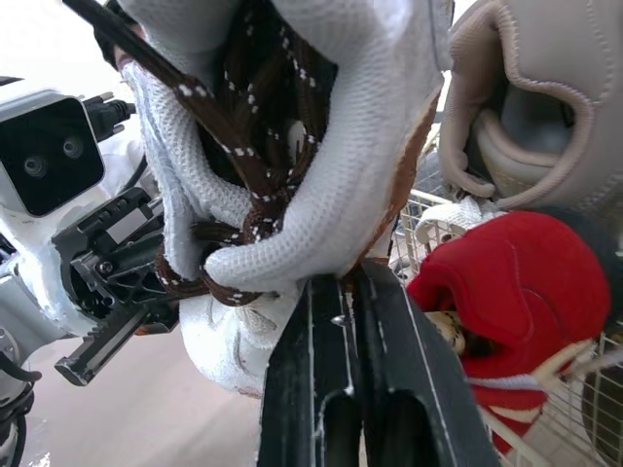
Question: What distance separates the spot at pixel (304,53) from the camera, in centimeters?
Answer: approx. 6.7 centimeters

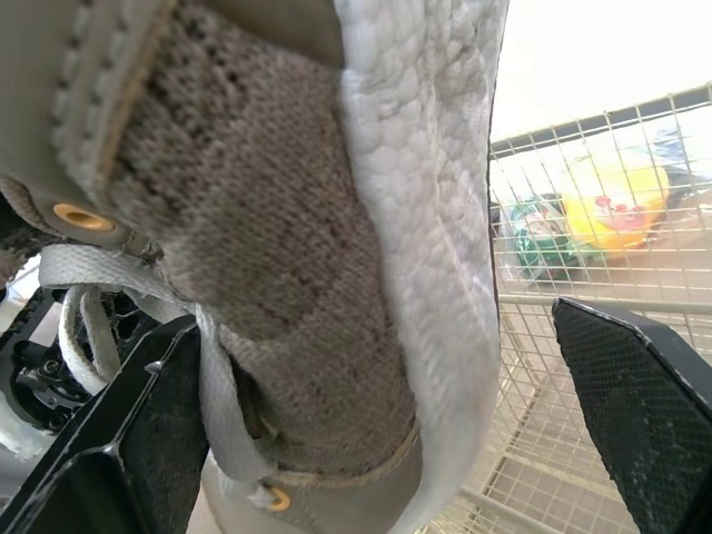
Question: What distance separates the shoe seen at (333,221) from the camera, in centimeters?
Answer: approx. 6.4 centimeters

